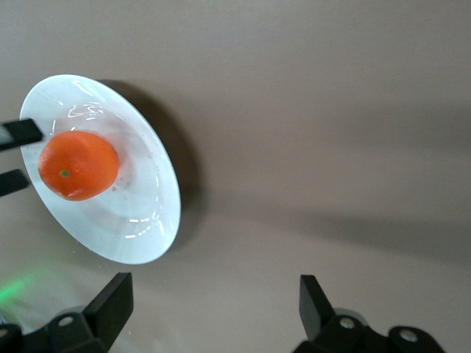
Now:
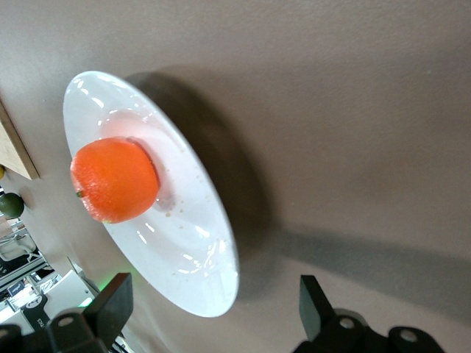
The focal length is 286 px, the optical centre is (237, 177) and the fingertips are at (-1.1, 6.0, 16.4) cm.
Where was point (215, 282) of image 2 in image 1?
[157, 231]
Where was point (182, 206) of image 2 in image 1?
[130, 181]
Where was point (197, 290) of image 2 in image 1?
[139, 243]
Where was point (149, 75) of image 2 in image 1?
[113, 82]
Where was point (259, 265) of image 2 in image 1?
[187, 219]
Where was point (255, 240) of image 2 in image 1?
[185, 200]
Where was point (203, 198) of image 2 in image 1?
[153, 174]
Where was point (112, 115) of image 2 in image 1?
[73, 111]
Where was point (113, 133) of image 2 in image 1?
[73, 127]
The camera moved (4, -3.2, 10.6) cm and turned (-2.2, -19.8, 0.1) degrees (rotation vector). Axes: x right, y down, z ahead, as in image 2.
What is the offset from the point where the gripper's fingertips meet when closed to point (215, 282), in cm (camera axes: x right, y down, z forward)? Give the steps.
Match in image 1: (157, 231)
Lens distortion: small
Without the rotation = (157, 231) rotated by (2.2, 19.8, -0.1) degrees = (258, 218)
Parallax in y = 218 - 282 = -64 px
Pixels from centre = 218 - 177 = 41 px
Depth = (focal length * move down - pixels from centre * move ahead) / parallax = (286 * (-3.2) - 41 * 10.6) / (-64) = (-915.2 - 434.6) / (-64) = -1349.8 / (-64) = 21.1 cm
Right of the camera = (x - centre x) * depth / focal length = (215 - 237) * 21.1 / 286 = -1.6 cm
Down from the camera = (y - centre y) * depth / focal length = (282 - 177) * 21.1 / 286 = 7.7 cm
Offset = (right, down, depth) - fingertips = (-1.6, 7.7, 21.1) - (-1.1, 6.0, 16.4) = (-0.5, 1.7, 4.7) cm
Between the fingers? no
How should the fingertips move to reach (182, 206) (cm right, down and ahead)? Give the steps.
Match in image 1: (130, 181)
Lens distortion: small
Without the rotation = (130, 181) rotated by (2.2, 19.8, -0.1) degrees = (233, 170)
Parallax in x = 233 - 182 = 51 px
Pixels from centre = 233 - 237 = -4 px
Depth = (focal length * move right - pixels from centre * move ahead) / parallax = (286 * 4 - (-4) * 10.6) / 51 = (1144 - (-42.4)) / 51 = 1186.4 / 51 = 23.3 cm
Right of the camera = (x - centre x) * depth / focal length = (182 - 237) * 23.3 / 286 = -4.5 cm
Down from the camera = (y - centre y) * depth / focal length = (206 - 177) * 23.3 / 286 = 2.4 cm
Offset = (right, down, depth) - fingertips = (-4.5, 2.4, 23.3) - (-1.1, 6.0, 16.4) = (-3.4, -3.6, 6.9) cm
Between the fingers? no
